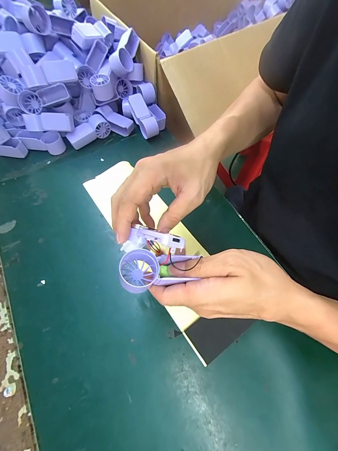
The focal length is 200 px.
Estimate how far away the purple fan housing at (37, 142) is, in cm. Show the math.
Endpoints: (15, 137), (63, 139)
Actual size ≈ 10.2 cm
Size in the image = √((63 − 15)² + (139 − 137)²) = 48 px
Distance = focal length × actual size ÷ size in the image = 200 × 10.2 ÷ 48 = 42.5 cm
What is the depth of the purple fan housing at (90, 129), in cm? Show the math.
Endpoints: (72, 145), (107, 121)
Actual size ≈ 9.5 cm
Size in the image = √((107 − 72)² + (145 − 121)²) = 42 px
Distance = focal length × actual size ÷ size in the image = 200 × 9.5 ÷ 42 = 45.2 cm
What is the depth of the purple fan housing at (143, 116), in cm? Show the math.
Endpoints: (132, 95), (154, 136)
Actual size ≈ 10.5 cm
Size in the image = √((154 − 132)² + (136 − 95)²) = 47 px
Distance = focal length × actual size ÷ size in the image = 200 × 10.5 ÷ 47 = 44.7 cm
